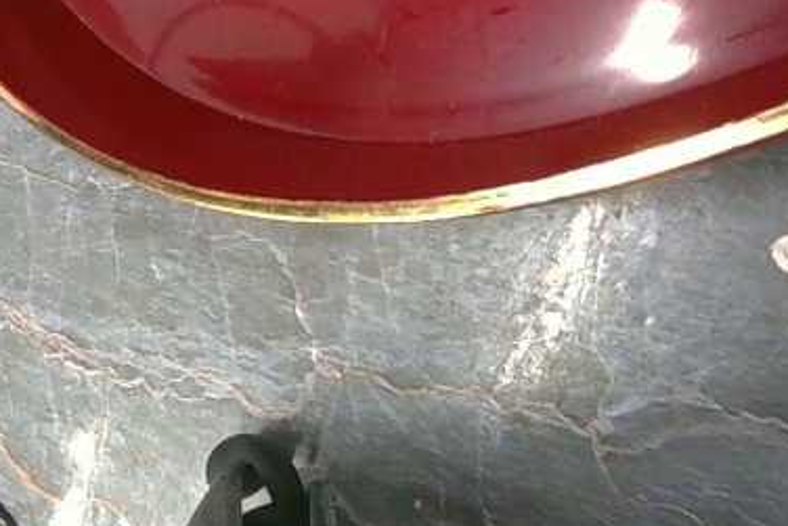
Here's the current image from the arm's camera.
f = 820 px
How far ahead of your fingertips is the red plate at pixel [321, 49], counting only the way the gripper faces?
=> 4.5 cm from the fingertips.
